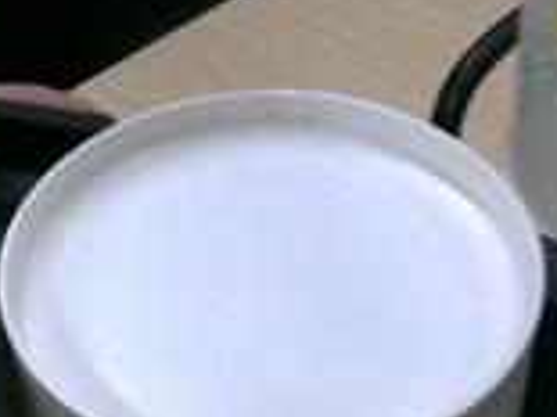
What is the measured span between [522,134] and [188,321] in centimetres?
8.9

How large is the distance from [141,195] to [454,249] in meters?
0.035

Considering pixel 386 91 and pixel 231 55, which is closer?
pixel 386 91

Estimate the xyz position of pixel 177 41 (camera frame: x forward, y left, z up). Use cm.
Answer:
(49.4, 6.5, 10.6)

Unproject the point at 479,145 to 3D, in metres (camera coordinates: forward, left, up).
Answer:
(0.342, -0.083, 0.026)

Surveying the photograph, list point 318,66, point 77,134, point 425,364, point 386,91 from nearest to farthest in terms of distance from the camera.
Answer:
point 425,364 → point 77,134 → point 386,91 → point 318,66

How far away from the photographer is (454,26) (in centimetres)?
42.4

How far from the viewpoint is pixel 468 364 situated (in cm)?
7.5

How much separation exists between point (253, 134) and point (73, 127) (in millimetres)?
91

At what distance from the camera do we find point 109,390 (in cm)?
7.2

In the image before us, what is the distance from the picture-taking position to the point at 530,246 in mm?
81

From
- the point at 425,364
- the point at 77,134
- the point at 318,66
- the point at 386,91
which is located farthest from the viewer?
the point at 318,66

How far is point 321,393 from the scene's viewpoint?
0.073 metres

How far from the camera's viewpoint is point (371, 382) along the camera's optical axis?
0.074 metres

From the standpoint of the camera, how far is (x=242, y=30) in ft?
1.582

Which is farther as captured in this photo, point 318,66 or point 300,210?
point 318,66

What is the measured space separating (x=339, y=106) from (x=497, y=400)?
39 mm

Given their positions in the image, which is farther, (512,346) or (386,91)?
(386,91)

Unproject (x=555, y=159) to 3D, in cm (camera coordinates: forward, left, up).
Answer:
(13.5, -4.5, 0.8)

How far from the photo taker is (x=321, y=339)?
0.251ft

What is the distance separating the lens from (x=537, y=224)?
0.146m

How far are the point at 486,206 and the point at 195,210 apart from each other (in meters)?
0.032
